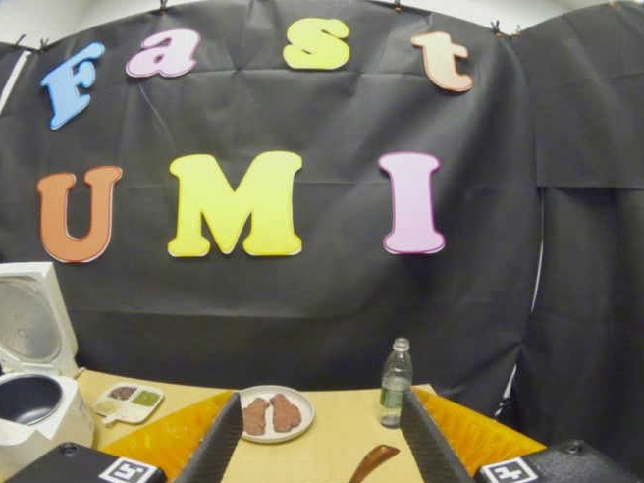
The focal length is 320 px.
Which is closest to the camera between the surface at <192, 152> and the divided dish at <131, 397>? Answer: The divided dish at <131, 397>.
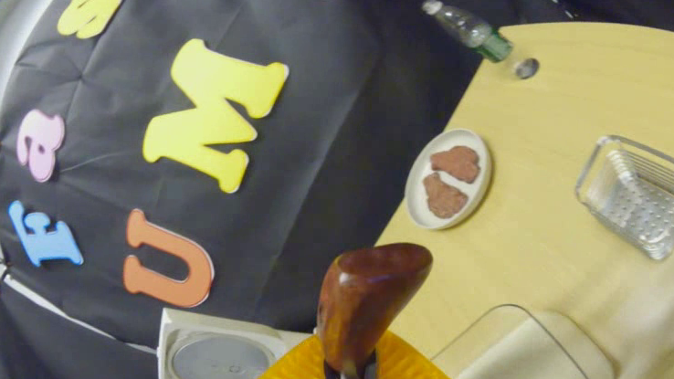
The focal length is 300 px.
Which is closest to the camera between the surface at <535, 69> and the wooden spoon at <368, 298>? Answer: The wooden spoon at <368, 298>.
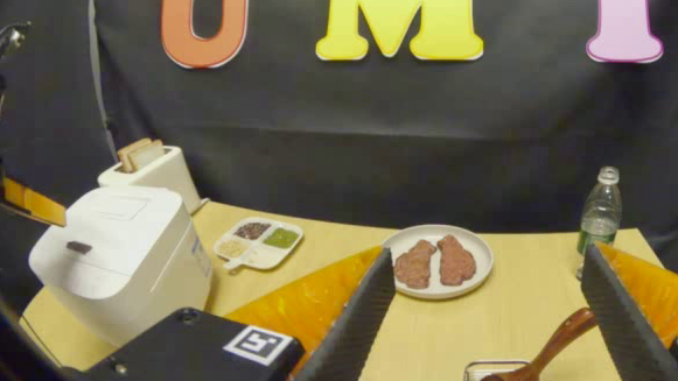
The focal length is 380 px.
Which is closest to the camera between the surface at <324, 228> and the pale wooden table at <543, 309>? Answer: The pale wooden table at <543, 309>.
